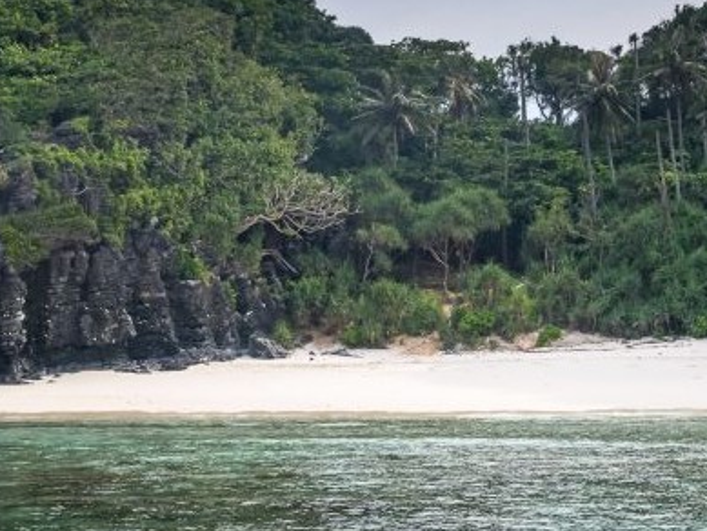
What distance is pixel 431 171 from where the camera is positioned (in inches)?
2905

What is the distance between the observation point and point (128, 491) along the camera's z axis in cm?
2418

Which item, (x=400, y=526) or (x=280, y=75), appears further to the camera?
(x=280, y=75)

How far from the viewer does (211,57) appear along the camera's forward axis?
2459 inches

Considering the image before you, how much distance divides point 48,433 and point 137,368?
16.9 meters

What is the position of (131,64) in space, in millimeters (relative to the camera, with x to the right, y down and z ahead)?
(-9088, -8270, 58554)

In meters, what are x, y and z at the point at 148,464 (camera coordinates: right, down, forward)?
(-4.02, 3.91, 28.25)

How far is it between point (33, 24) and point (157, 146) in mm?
6988

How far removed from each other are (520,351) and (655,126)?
22378mm

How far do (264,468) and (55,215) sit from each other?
84.8 ft

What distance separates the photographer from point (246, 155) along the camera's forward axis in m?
60.5

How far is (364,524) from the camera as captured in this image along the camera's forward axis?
2043 cm

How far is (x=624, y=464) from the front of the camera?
26.5 m

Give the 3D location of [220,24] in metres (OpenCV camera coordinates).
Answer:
(-6.26, -11.41, 67.04)

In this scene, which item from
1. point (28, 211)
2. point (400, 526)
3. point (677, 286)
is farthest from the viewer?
point (677, 286)

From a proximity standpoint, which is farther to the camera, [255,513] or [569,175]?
[569,175]

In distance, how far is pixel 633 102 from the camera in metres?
73.6

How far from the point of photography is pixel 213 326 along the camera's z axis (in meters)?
57.4

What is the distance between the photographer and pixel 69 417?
4002cm

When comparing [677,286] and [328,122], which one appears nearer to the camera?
[677,286]

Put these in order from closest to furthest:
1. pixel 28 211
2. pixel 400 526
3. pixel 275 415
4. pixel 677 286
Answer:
pixel 400 526 → pixel 275 415 → pixel 28 211 → pixel 677 286

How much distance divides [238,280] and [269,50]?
18.9 meters

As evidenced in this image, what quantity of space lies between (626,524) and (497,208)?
50.2 m
